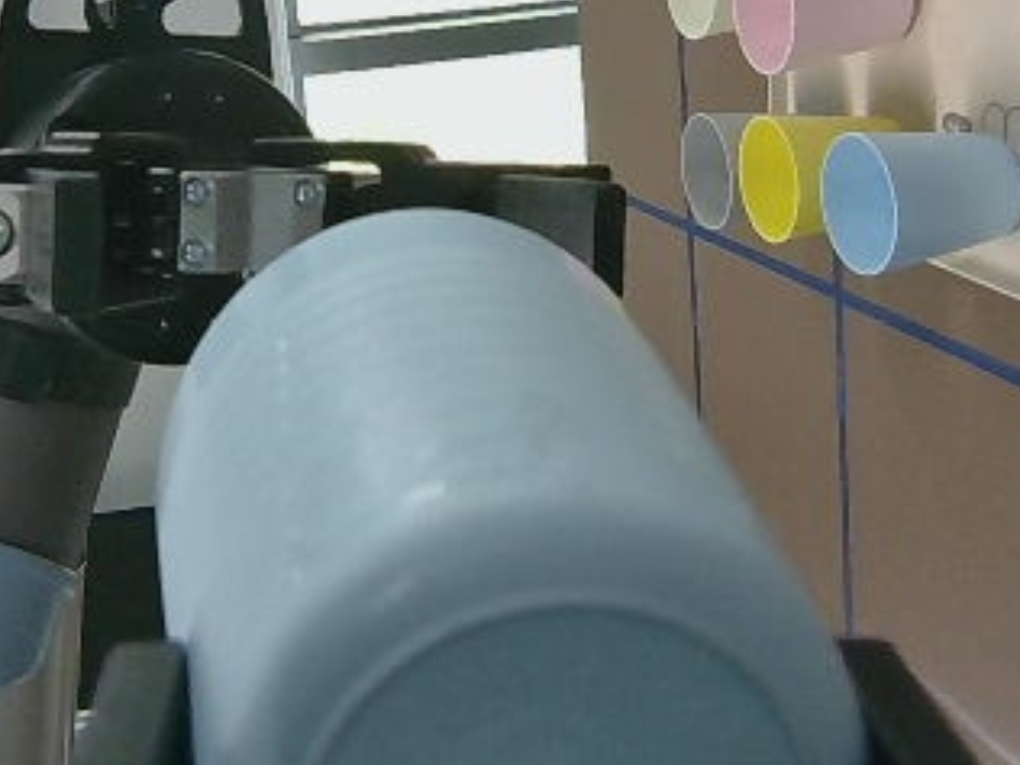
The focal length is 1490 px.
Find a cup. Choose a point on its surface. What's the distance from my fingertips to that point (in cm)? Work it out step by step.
Where the fingertips would meet: at (503, 723), depth ≈ 16.0 cm
Cup: at (911, 201), depth ≈ 75.8 cm
Forward = object depth - fingertip depth = 75.8 - 16.0 = 59.8 cm
Right of the fingertips ≈ 24.8 cm
Down from the fingertips ≈ -4.0 cm
Distance = sqrt(forward^2 + right^2 + down^2) = sqrt(59.8^2 + 24.8^2 + (-4.0)^2) = 64.9 cm
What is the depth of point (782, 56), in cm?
86.4
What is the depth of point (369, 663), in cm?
11.7
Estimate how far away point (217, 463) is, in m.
0.157
